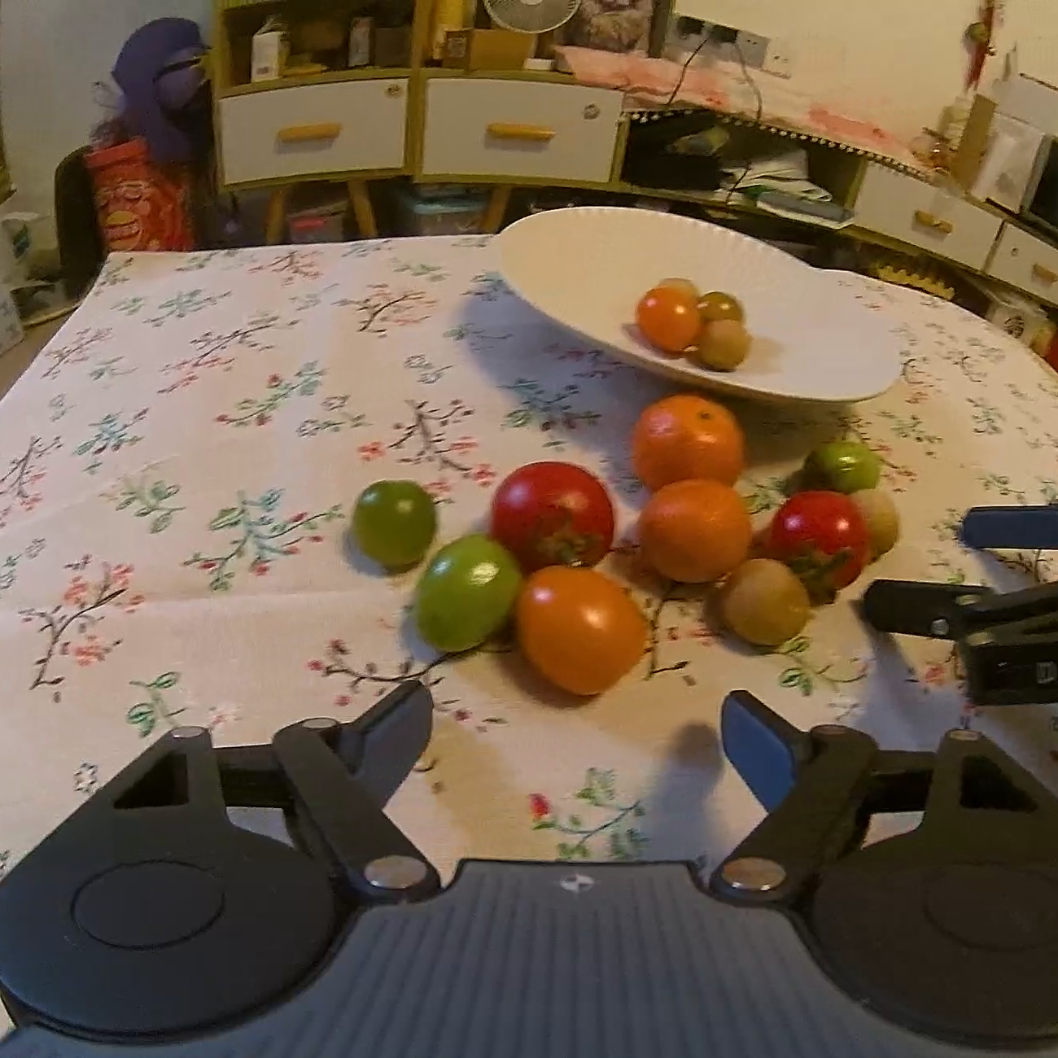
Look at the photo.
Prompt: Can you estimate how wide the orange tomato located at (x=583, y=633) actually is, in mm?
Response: I'd put it at 37 mm.

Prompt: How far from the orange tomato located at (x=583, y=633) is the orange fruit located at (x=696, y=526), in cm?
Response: Around 5.2 cm, point to point.

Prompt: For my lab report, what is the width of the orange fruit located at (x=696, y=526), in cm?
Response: Roughly 3.6 cm.

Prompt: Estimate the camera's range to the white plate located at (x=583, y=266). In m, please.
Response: The white plate located at (x=583, y=266) sits about 0.308 m away.

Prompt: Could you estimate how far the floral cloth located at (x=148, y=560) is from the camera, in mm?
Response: Approximately 174 mm.

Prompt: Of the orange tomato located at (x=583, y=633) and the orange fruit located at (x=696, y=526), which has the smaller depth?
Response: The orange tomato is closer.

